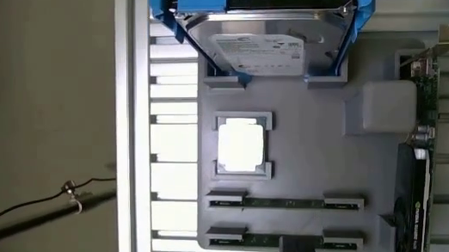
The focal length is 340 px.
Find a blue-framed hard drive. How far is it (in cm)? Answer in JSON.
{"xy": [259, 41], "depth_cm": 21.9}
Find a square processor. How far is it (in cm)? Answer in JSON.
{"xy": [241, 145], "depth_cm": 31.8}
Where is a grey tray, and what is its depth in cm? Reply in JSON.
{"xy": [297, 154], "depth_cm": 32.8}
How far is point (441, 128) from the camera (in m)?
0.33
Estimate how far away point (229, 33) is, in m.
0.21
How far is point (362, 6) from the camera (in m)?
0.17
